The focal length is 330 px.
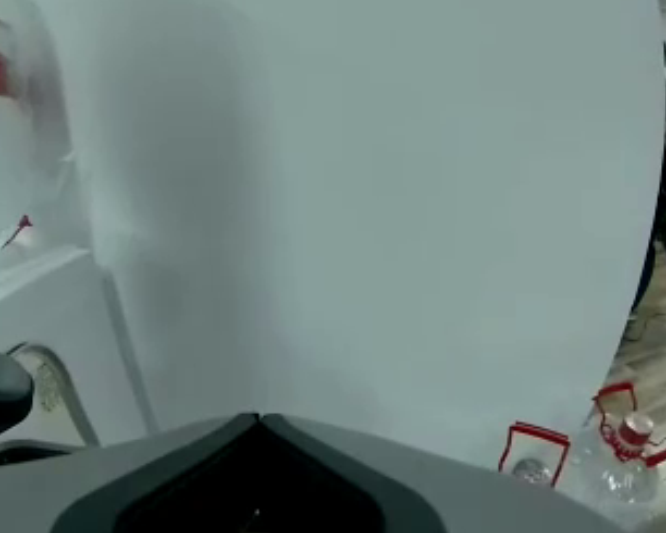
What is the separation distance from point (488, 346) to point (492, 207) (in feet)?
0.82

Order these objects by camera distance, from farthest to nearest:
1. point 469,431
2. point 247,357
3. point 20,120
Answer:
point 469,431
point 247,357
point 20,120

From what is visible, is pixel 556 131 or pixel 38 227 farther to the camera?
pixel 556 131

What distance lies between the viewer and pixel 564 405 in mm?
676

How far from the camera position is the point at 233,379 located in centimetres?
52.9

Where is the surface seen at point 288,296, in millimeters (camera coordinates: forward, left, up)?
(485, 66, -46)

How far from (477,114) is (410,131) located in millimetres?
104

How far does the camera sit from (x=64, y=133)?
34.8 centimetres

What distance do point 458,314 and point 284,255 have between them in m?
0.30

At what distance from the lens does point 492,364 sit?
0.59 m

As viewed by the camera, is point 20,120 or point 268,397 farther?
point 268,397

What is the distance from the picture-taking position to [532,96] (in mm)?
428

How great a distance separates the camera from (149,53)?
1.112 ft

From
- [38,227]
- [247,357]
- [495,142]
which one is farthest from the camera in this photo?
[247,357]

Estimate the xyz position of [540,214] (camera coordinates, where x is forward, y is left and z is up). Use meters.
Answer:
(0.495, -0.333, 0.081)

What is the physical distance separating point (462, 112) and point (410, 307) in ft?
0.97

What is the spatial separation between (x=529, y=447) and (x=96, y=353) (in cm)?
67.9

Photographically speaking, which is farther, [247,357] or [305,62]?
[247,357]

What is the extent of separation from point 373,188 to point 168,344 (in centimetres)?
40.4

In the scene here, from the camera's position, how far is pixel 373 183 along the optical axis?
0.44 metres

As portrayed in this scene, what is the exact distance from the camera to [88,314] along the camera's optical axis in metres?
0.37

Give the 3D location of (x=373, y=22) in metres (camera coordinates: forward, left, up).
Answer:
(0.369, -0.062, 0.311)

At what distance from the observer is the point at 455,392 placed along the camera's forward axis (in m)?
0.60
